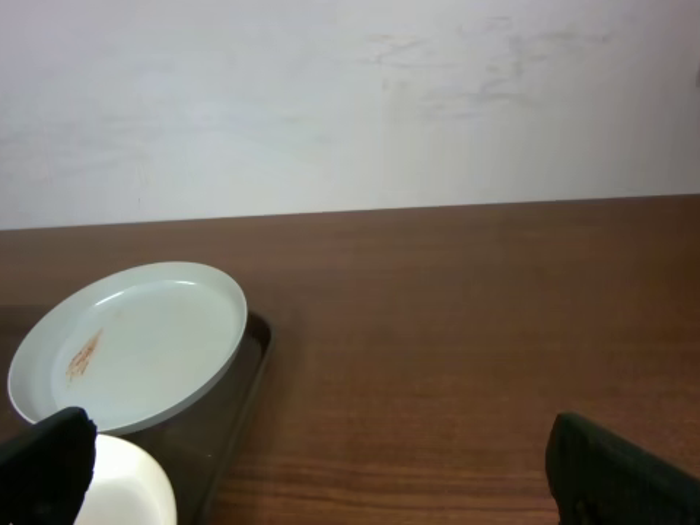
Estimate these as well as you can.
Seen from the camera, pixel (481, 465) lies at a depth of 28.1 centimeters.
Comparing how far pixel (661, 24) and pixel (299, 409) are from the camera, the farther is pixel (661, 24).
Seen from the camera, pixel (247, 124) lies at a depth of 57.7 centimeters.
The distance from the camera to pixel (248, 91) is 55.6 centimeters.
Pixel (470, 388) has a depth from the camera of 33.5 centimeters.
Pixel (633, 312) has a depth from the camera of 39.5 centimeters.
